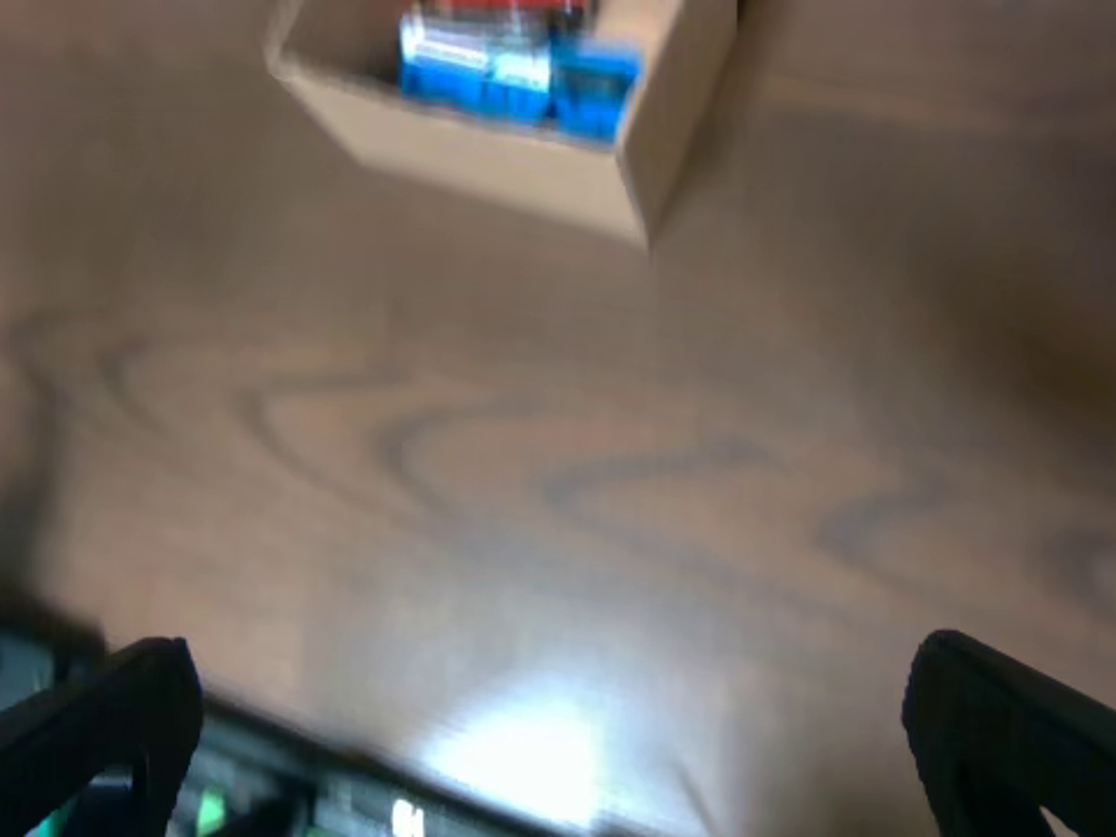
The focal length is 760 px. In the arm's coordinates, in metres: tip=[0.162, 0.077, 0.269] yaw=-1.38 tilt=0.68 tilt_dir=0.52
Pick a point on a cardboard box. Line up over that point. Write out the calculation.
Cardboard box: at (589, 184)
Going straight down, the gripper lands at: (694, 609)
Error right in the image ≈ -0.037 m
Error up in the image ≈ 0.189 m
Image right, in the arm's axes = (cos(yaw), sin(yaw)) = (cos(-1.38), sin(-1.38)) = (0.190, -0.982)
Image up, in the arm's axes = (-sin(yaw), cos(yaw)) = (0.982, 0.190)
Move = error right · image right + error up · image up = -0.037 · (0.190, -0.982) + 0.189 · (0.982, 0.190) = (0.179, 0.072) m
New position = tip + move = (0.162, 0.077) + (0.179, 0.072) = (0.341, 0.149) m
Distance to move = √(0.179² + 0.072²) = 0.193 m
Lined up to begin with (within 0.02 m)? 0.193 ≥ 0.02, so no
